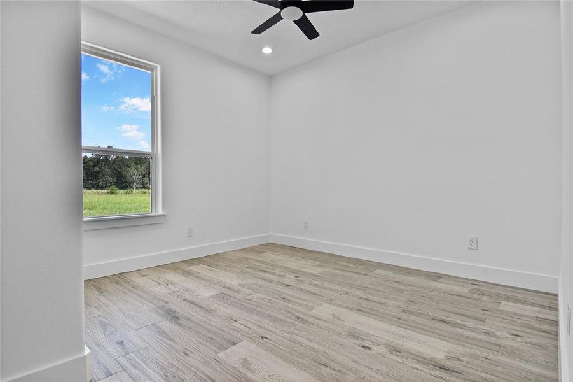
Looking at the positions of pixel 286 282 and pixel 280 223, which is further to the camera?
pixel 280 223

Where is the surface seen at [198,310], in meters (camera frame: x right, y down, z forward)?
(-0.62, 0.84, 2.10)

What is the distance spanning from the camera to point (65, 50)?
1.21 meters

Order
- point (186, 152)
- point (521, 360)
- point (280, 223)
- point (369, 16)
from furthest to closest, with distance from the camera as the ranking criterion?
point (280, 223) → point (186, 152) → point (369, 16) → point (521, 360)

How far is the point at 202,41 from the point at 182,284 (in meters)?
2.74

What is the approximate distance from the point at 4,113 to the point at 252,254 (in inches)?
118

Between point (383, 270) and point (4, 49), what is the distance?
3.17 m

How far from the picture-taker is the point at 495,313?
2.07m

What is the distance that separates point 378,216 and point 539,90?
1.84 metres

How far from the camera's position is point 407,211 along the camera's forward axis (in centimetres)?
325

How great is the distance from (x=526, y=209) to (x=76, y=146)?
326 cm

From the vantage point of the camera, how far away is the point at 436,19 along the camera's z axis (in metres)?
3.04

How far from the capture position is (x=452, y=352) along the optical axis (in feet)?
5.16

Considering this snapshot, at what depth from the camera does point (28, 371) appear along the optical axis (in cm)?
112

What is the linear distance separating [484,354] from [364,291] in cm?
100

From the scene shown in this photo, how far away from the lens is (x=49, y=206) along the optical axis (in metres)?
1.17

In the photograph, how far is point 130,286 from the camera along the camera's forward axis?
2607 millimetres

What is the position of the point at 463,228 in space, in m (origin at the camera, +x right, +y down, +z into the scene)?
(1.72, 0.37, 2.88)

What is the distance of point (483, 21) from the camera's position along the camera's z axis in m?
2.76

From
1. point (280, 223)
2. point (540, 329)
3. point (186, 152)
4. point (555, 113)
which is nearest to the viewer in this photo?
point (540, 329)

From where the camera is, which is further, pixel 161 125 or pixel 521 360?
pixel 161 125

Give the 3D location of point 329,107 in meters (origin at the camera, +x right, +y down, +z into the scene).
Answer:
(0.57, -1.11, 3.94)

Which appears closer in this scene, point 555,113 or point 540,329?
point 540,329
